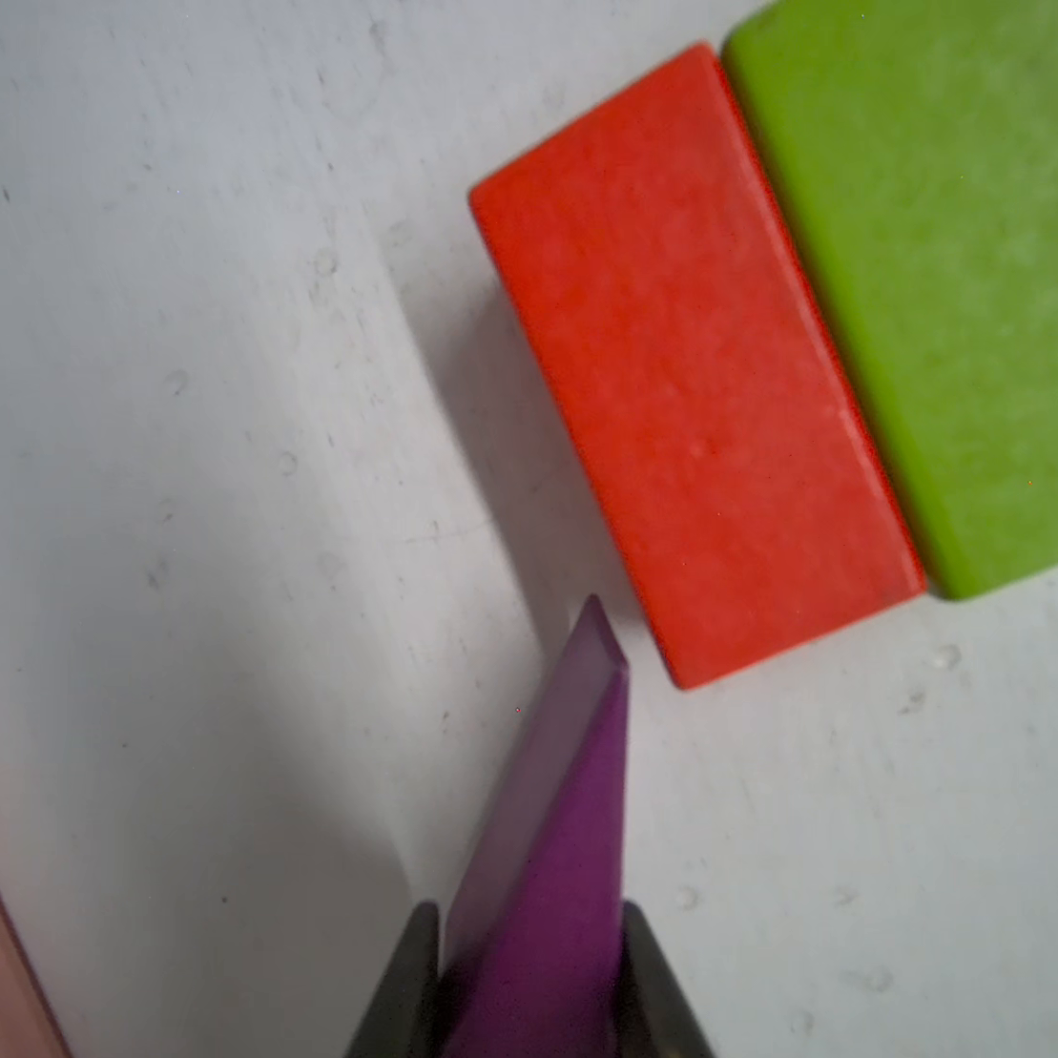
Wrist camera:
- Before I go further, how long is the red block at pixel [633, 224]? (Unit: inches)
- It comes to about 2.3 in.
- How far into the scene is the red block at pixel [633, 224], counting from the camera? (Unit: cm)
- Around 6.9 cm.
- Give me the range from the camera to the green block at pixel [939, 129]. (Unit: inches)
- Roughly 2.5 in from the viewpoint.
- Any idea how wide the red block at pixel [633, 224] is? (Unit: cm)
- It's about 2.8 cm across.
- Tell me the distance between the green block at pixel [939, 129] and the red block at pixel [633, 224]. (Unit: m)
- Just about 0.030 m.
